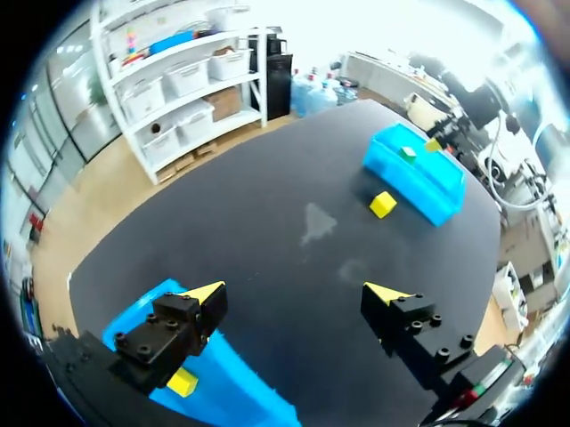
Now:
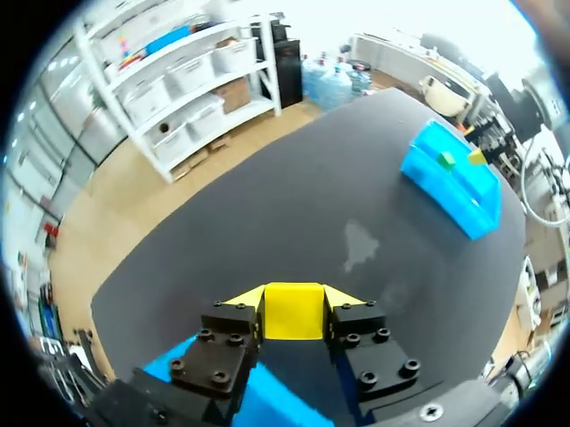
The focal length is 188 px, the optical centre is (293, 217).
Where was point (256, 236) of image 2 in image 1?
[224, 211]
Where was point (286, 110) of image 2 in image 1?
[272, 122]
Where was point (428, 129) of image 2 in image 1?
[392, 128]
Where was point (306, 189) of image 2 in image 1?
[273, 176]
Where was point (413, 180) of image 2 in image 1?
[375, 172]
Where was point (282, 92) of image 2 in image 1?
[270, 103]
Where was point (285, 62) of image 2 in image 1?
[276, 75]
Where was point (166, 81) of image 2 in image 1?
[164, 82]
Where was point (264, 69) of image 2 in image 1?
[256, 81]
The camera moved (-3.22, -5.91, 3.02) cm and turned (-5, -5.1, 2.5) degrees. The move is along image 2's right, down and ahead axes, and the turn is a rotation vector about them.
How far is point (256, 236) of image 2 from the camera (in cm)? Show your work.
Match in image 1: (224, 211)
Lens distortion: small
Without the rotation = (224, 211) rotated by (5, 5.1, -2.5) degrees = (242, 197)
Disparity in y = 197 - 236 = -39 px
Pixels from centre = 197 - 217 = -20 px
Depth = (focal length * move down - pixels from centre * move ahead) / disparity = (188 * (-5.91) - (-20) * 3.02) / (-39) = (-1111.08 - (-60.4)) / (-39) = -1050.68 / (-39) = 26.9 cm
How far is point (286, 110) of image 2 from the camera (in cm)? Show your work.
Match in image 1: (272, 122)
Lens distortion: too large to triangulate
Depth by eye ~ 157.9 cm
